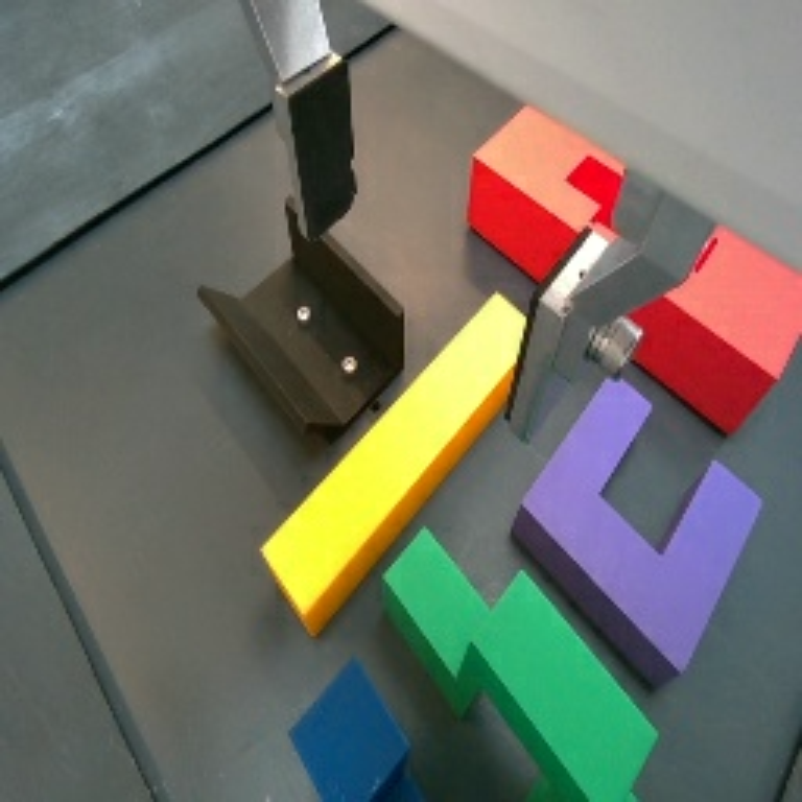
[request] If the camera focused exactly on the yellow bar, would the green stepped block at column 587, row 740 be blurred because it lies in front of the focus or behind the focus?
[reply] in front of the focus
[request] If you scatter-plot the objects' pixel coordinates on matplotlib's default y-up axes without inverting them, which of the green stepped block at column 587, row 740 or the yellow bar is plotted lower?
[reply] the yellow bar
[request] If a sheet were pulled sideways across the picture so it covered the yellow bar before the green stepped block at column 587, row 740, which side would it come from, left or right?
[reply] left
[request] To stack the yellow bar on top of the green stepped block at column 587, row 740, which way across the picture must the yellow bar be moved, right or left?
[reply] right
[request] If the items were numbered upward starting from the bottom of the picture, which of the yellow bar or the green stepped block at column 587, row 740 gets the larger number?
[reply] the yellow bar
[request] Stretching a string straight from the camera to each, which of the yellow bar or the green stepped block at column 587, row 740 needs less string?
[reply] the green stepped block
